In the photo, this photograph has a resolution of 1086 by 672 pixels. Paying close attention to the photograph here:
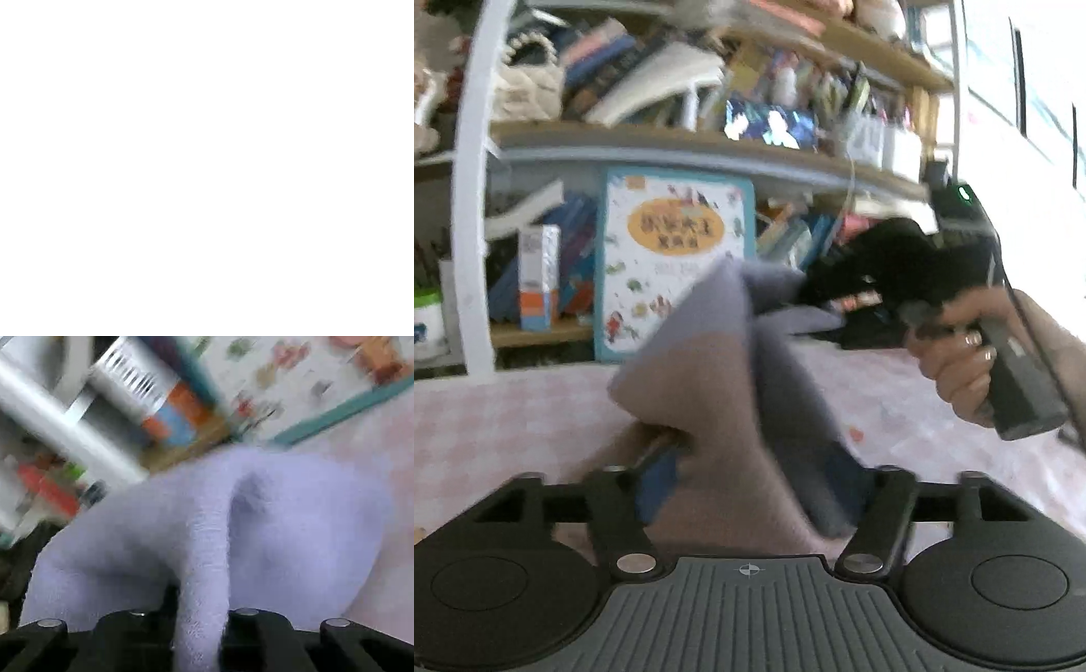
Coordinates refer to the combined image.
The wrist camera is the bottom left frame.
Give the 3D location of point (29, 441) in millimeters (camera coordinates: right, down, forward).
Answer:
(-339, -119, 742)

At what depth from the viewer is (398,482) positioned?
271 mm

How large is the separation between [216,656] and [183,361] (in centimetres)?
43.4

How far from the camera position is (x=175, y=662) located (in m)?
0.090

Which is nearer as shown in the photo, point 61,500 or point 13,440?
point 61,500

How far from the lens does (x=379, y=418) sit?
325 millimetres

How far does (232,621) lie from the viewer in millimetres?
102

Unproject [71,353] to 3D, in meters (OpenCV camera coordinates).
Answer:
(-0.155, -0.174, 0.442)

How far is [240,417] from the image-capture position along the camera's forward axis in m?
0.413

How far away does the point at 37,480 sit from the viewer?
605mm

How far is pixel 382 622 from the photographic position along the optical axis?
22.0cm

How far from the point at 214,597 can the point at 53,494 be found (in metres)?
0.577

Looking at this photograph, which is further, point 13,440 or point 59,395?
point 13,440

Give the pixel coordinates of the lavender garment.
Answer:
(215,524)

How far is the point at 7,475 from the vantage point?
33.43 inches

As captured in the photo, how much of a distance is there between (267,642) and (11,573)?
24.31 inches

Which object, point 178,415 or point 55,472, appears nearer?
point 178,415
